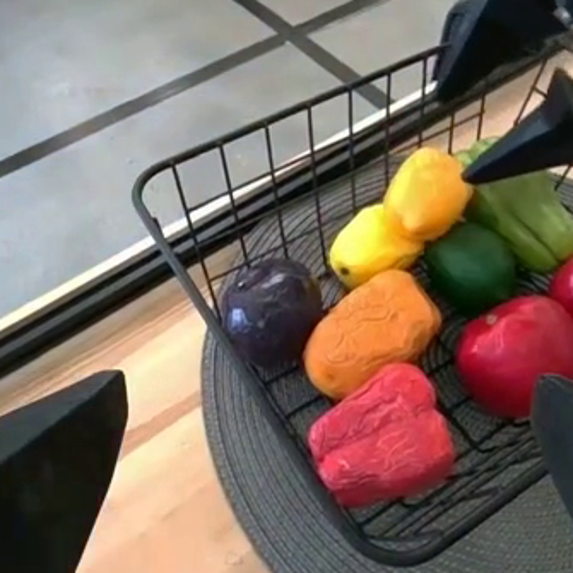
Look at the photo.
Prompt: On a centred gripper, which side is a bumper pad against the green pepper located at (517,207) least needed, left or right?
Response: left

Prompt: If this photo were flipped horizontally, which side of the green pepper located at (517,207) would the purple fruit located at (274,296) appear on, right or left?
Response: right

